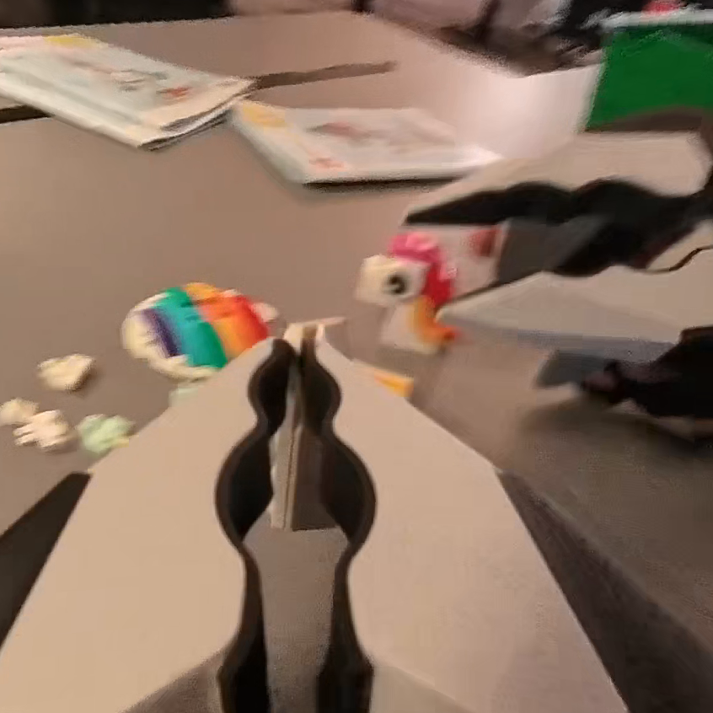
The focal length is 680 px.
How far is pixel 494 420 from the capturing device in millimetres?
288

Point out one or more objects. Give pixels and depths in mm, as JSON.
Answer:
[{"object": "thin white Lego plate", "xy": [294, 446], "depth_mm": 143}, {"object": "round white plate", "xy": [195, 319], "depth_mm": 279}]

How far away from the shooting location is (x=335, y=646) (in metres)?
0.186

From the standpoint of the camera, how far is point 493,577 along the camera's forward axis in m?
0.079

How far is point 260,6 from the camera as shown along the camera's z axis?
431.9 centimetres

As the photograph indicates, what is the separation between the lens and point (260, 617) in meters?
0.079

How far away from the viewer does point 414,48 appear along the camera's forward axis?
770mm

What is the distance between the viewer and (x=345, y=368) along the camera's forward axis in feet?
0.399
